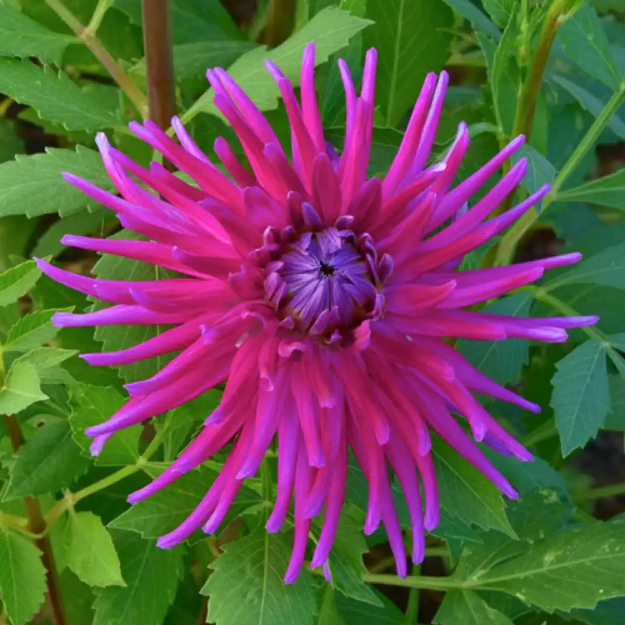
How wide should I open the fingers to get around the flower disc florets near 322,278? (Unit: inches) 1.2
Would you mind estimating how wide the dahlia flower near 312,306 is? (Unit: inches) 4.8
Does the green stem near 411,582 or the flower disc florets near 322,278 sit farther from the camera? green stem
